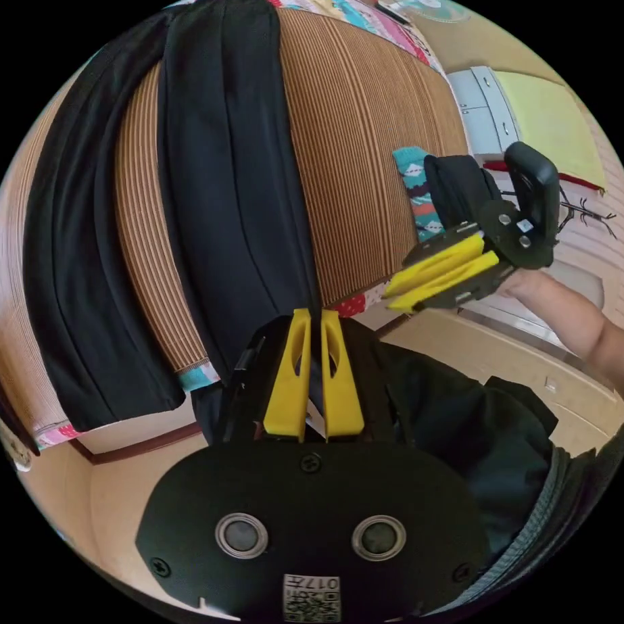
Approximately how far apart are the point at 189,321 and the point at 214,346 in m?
0.061

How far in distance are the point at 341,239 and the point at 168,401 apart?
0.462 metres

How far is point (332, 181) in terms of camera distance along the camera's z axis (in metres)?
0.331

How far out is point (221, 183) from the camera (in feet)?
0.786

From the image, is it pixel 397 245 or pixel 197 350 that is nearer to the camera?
pixel 197 350

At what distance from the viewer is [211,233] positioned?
253 mm

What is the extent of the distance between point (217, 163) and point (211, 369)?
35.1 centimetres

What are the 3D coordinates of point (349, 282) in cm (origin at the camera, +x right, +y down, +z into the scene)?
(8.6, -6.7, 42.4)

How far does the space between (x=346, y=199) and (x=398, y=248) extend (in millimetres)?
213

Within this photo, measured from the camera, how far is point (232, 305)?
299mm

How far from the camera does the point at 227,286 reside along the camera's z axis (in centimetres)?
28.7

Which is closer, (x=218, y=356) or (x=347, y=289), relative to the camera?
(x=218, y=356)

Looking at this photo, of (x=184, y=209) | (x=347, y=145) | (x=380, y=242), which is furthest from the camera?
(x=380, y=242)

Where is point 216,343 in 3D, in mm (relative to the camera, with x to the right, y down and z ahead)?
(-166, 55, 305)

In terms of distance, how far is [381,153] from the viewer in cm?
35.8

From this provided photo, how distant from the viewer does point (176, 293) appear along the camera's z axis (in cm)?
26.6

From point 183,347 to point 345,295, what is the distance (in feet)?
1.143

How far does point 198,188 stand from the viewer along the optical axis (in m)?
0.224

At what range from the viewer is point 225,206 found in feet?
0.809

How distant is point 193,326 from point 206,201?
8.10 inches

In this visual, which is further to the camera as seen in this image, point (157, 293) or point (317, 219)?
point (317, 219)

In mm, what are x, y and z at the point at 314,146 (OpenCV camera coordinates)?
(1, -325, 288)

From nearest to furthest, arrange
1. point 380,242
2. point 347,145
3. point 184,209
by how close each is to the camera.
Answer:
point 184,209
point 347,145
point 380,242
